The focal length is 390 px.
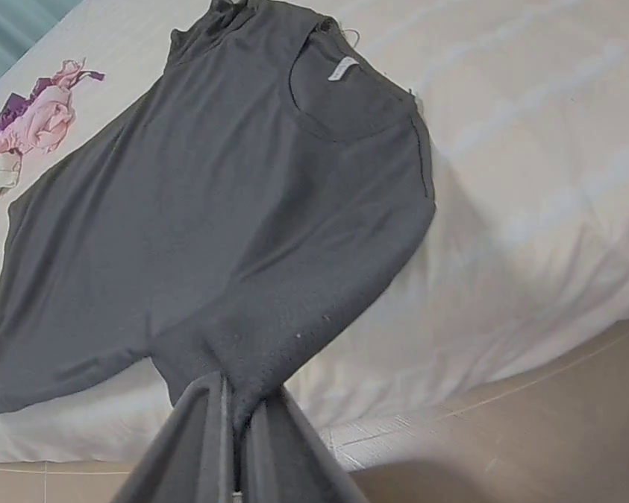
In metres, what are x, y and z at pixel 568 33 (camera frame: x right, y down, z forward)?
(0.216, -0.161, 0.263)

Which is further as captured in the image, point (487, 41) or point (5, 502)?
point (5, 502)

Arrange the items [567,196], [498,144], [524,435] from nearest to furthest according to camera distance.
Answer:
[567,196]
[498,144]
[524,435]

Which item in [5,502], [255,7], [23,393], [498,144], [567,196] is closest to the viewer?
[567,196]

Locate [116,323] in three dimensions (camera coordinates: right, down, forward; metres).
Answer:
(-0.186, 0.075, 0.342)

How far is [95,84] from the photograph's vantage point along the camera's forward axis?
24.14 inches

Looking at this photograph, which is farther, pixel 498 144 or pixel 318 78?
pixel 318 78

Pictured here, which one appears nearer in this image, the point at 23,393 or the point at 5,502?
the point at 23,393

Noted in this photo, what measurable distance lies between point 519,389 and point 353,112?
0.512 m

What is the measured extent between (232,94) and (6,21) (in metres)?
1.792

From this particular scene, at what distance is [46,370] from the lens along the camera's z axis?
34.0 centimetres

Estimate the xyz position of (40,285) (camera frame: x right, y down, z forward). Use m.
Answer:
(-0.348, 0.057, 0.424)

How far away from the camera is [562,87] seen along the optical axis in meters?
0.255

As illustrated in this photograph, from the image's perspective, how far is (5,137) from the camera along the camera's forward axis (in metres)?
0.621

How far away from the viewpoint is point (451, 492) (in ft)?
1.828

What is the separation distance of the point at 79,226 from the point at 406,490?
62.2 centimetres

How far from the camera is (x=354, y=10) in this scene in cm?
38.4

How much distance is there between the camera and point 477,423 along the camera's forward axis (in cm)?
58.7

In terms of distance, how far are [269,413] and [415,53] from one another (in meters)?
0.337

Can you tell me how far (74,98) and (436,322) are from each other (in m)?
0.758

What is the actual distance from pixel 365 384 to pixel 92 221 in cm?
36.2

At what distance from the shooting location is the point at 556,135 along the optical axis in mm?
249

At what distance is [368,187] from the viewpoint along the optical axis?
289 mm
